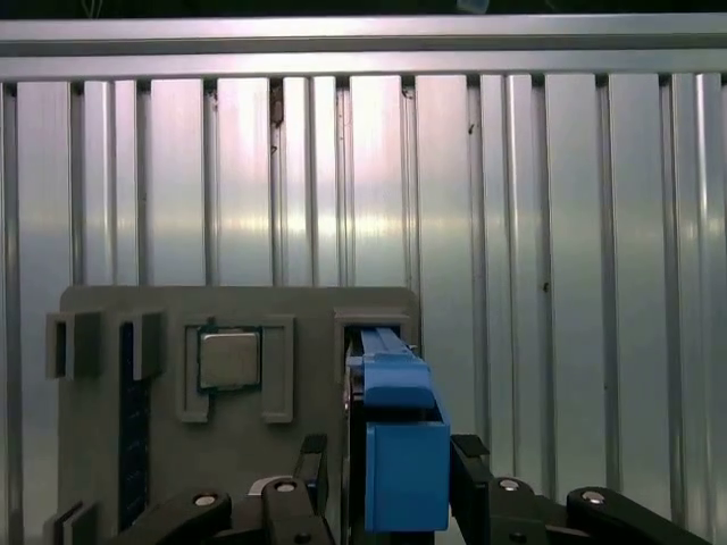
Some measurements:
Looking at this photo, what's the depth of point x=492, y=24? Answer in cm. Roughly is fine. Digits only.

27

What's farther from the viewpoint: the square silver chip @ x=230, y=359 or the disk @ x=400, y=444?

square silver chip

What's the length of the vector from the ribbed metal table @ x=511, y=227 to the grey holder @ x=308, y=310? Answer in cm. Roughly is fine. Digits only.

13

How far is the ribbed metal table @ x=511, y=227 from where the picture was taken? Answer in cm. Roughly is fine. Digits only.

27

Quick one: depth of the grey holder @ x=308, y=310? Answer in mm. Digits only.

261

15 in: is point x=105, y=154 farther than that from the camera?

No

